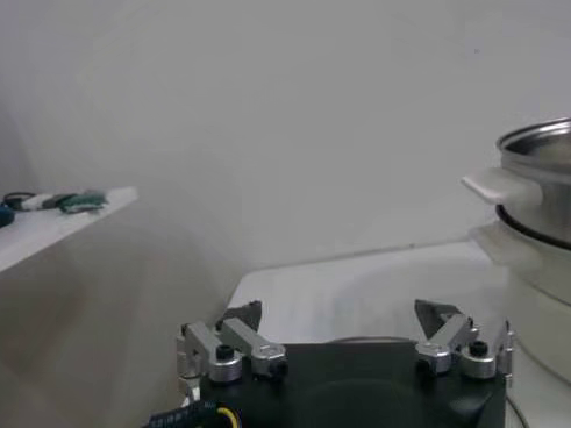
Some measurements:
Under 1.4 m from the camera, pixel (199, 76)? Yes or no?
yes
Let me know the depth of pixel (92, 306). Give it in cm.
81.2 cm
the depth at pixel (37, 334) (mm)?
847 mm
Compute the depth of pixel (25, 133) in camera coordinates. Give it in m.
0.709 m
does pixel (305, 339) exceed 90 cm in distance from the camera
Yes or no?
no
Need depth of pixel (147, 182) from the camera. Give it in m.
0.715 m
